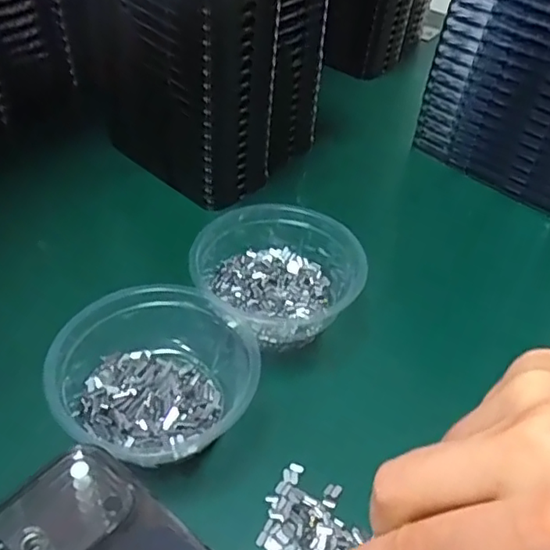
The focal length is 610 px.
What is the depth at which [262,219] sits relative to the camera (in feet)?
1.40

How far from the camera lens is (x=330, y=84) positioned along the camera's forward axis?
2.211 feet

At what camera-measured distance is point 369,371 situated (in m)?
0.42

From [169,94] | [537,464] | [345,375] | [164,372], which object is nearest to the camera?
[537,464]

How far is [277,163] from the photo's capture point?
0.55m

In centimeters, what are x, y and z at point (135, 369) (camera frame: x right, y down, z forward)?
(-8.3, 5.7, 36.4)

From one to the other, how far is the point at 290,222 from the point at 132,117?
0.628 feet

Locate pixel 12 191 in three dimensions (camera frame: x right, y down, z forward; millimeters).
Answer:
(-221, -71, 514)

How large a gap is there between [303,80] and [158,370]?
0.29 m

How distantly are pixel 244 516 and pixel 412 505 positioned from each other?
0.543ft

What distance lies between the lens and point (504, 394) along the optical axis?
0.18 meters

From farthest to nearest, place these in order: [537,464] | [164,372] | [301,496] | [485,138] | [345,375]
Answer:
[485,138] > [345,375] > [164,372] > [301,496] > [537,464]

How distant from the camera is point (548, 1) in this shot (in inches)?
17.45

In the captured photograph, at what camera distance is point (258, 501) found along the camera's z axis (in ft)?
1.07

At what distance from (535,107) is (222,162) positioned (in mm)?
256

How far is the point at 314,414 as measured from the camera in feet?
1.23

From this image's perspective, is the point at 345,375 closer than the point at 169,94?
Yes

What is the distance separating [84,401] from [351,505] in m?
0.16

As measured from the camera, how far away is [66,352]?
1.091 ft

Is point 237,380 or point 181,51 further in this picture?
point 181,51

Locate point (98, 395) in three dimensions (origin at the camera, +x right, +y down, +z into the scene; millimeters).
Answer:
(-99, 68, 342)

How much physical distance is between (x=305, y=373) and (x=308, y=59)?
0.27 metres

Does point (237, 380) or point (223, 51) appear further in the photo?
point (223, 51)
